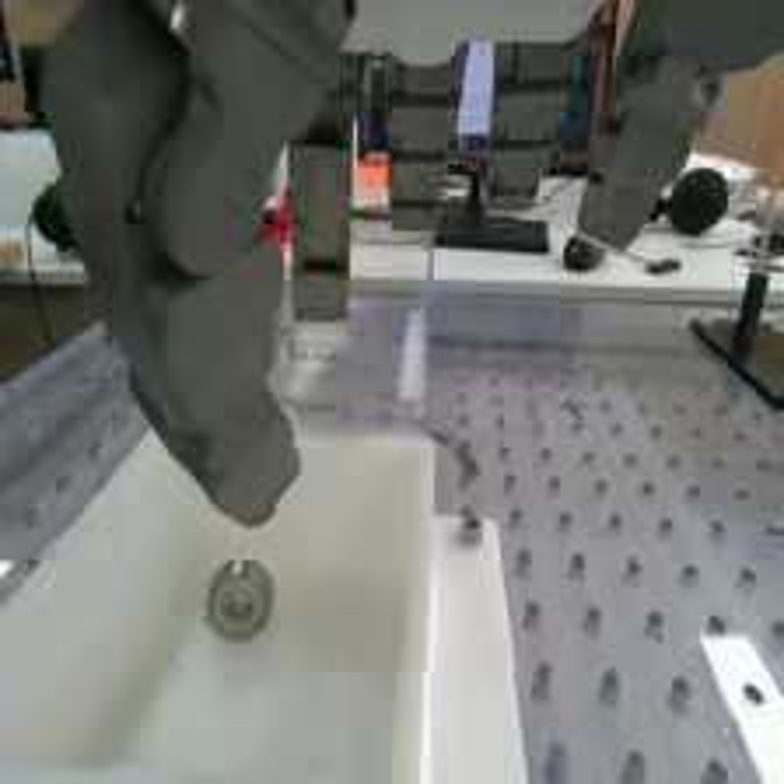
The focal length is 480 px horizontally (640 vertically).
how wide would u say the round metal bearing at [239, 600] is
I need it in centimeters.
Somewhere near 2.4 cm.
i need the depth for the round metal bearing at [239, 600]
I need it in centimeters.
The depth is 18.5 cm.
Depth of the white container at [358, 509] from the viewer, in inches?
Depth: 6.9 in.
